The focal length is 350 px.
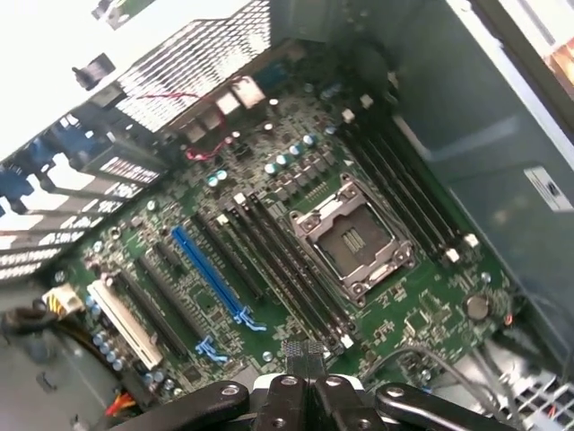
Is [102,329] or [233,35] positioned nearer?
[233,35]

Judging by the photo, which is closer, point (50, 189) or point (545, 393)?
point (50, 189)

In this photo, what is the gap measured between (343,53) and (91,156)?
0.221 m

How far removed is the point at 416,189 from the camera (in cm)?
30.9

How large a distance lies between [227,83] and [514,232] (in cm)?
24.8

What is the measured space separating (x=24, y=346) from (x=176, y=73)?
22.1 centimetres

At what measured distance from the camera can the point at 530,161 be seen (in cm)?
20.2

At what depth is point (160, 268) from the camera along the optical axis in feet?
1.011

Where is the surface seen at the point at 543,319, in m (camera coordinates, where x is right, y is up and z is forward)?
(0.228, -0.088, 0.309)

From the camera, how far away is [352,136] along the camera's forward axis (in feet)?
1.022

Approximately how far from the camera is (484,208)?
0.915 ft

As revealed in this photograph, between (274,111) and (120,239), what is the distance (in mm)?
176

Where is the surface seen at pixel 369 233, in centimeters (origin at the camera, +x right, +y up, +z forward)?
(7.2, -1.2, 30.9)

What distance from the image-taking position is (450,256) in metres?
0.295

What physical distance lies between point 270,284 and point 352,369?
0.112 m

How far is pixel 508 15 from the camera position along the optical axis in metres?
0.163

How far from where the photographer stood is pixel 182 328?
30.6 centimetres

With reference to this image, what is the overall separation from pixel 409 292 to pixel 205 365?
0.191m

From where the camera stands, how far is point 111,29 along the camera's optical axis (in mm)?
275

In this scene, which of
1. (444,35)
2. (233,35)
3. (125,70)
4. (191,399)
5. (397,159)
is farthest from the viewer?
(397,159)

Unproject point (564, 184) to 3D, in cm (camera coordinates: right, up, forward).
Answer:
(15.1, 1.9, 19.0)

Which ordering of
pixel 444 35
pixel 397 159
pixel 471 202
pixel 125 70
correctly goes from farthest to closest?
pixel 397 159 → pixel 471 202 → pixel 444 35 → pixel 125 70

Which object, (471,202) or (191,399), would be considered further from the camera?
(471,202)
